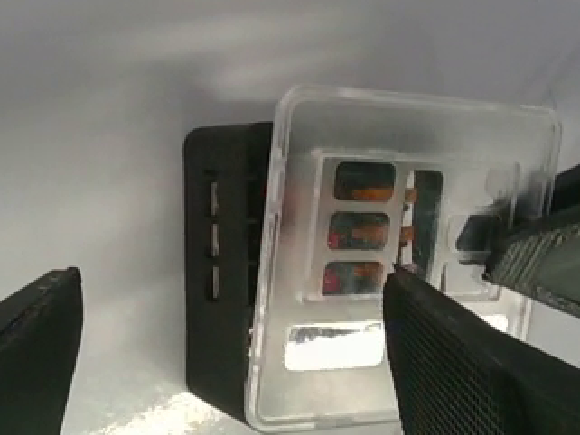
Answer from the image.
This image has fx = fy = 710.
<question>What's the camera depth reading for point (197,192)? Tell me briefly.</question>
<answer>It's 0.213m away.</answer>
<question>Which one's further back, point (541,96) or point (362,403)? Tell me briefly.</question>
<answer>It would be point (541,96).</answer>
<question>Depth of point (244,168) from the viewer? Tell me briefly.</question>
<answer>0.191m.</answer>
